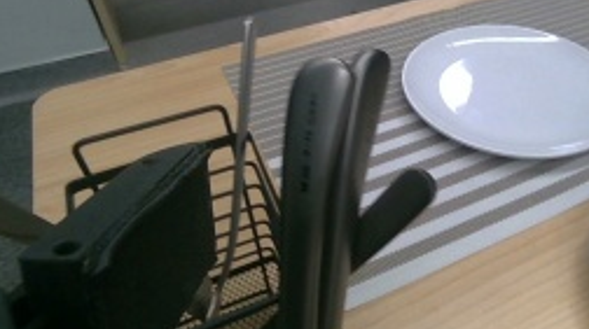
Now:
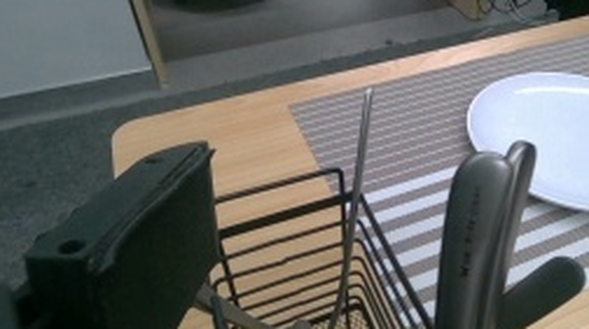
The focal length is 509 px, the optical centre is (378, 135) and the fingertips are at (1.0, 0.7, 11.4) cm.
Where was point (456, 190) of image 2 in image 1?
[294, 98]
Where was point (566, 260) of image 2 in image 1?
[420, 173]
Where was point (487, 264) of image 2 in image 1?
[331, 180]
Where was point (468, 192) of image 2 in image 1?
[304, 100]
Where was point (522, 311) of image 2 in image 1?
[377, 231]
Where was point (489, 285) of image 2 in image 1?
[336, 204]
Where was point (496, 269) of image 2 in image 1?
[344, 187]
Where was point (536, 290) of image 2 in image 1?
[388, 207]
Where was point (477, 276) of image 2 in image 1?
[321, 193]
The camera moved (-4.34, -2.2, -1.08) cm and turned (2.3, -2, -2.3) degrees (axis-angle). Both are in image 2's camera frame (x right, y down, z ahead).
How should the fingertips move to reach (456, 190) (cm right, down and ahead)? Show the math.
Match in image 1: (294, 98)
Lens distortion: small
With the camera's turn undone = (294, 98) rotated by (-2.3, 2, 2.3) degrees = (313, 116)
Shift in x = 313 - 456 = -143 px
Pixels from centre = 313 - 378 = -65 px
Depth = (focal length × move right - pixels from centre × move ahead) / shift = (509 × (-4.34) - (-65) × (-1.08)) / (-143) = (-2209.06 - 70.2) / (-143) = -2279.26 / (-143) = 15.9 cm
Right of the camera = (x - centre x) × depth / focal length = (456 - 378) × 15.9 / 509 = 2.4 cm
Down from the camera = (y - centre y) × depth / focal length = (190 - 135) × 15.9 / 509 = 1.7 cm
From the fingertips = (right, down, depth) - fingertips = (2.4, 1.7, 15.9) - (1.0, 0.7, 11.4) = (1.4, 1.0, 4.5) cm
Between the fingers? no
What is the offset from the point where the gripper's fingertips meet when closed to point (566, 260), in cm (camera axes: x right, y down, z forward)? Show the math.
Match in image 1: (420, 173)
Lens distortion: small
With the camera's turn undone = (420, 173) rotated by (-2.3, 2, 2.3) degrees = (436, 196)
Shift in x = 436 - 566 = -130 px
Pixels from centre = 436 - 378 = 58 px
Depth = (focal length × move right - pixels from centre × move ahead) / shift = (509 × (-4.34) - 58 × (-1.08)) / (-130) = (-2209.06 - (-62.64)) / (-130) = -2146.42 / (-130) = 16.5 cm
Right of the camera = (x - centre x) × depth / focal length = (566 - 378) × 16.5 / 509 = 6.1 cm
Down from the camera = (y - centre y) × depth / focal length = (260 - 135) × 16.5 / 509 = 4.1 cm
From the fingertips = (right, down, depth) - fingertips = (6.1, 4.1, 16.5) - (1.0, 0.7, 11.4) = (5.1, 3.4, 5.1) cm
Between the fingers? no
